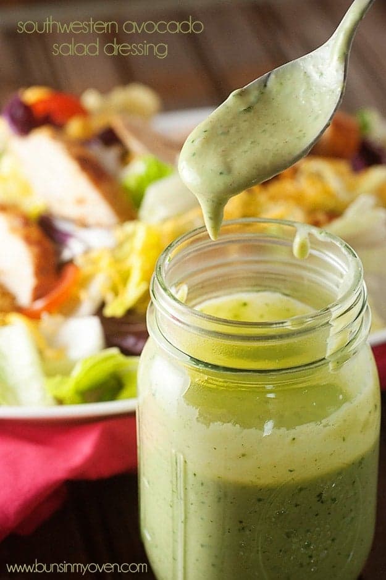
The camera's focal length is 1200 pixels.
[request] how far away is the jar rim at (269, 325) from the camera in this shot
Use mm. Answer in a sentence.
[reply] The z-distance from the camera to the jar rim at (269, 325) is 377 mm.
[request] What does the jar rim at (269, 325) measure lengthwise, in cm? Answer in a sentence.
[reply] Measured along its longest side, the jar rim at (269, 325) is about 6.7 cm.
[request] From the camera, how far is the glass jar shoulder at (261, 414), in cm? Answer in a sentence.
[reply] From the lens, the glass jar shoulder at (261, 414) is about 39.0 cm away.
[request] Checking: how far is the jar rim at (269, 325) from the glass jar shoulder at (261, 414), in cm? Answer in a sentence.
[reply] The segment joining the jar rim at (269, 325) and the glass jar shoulder at (261, 414) has a length of 3.2 cm.
